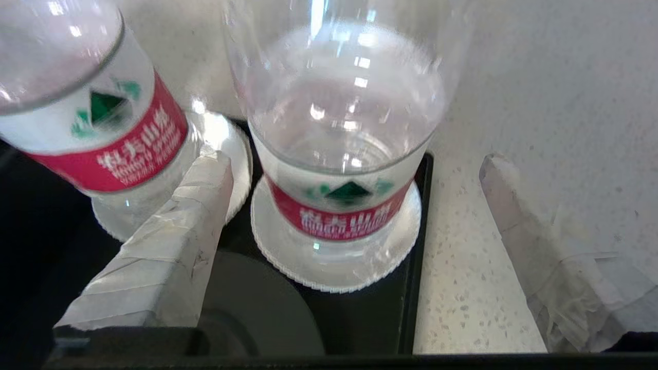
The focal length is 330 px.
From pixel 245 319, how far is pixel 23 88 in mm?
126

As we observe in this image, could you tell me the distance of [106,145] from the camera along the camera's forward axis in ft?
0.415

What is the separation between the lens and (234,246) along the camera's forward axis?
18.8 cm

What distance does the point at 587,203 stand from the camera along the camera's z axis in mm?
212

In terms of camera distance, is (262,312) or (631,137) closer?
(262,312)

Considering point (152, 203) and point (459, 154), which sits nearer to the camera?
point (152, 203)

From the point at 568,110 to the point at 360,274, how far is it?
0.675 feet

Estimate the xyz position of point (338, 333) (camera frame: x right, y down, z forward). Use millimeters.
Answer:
(4, 79, 174)

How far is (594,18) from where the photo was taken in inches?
11.57

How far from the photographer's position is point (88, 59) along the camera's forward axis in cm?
10.8

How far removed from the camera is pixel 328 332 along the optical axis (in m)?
0.175

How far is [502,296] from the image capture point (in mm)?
187

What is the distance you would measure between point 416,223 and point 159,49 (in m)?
0.253

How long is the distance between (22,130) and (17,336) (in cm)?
12.7

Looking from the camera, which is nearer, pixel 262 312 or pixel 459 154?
pixel 262 312

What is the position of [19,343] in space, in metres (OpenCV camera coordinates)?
(-0.159, 0.081, 0.167)

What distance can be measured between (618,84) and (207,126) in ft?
1.026

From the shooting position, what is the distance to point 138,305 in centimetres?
6.0

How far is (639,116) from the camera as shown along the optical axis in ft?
0.790

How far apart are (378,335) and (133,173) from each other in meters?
0.144

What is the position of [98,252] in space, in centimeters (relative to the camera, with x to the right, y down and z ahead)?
(-13.4, 3.8, 18.8)
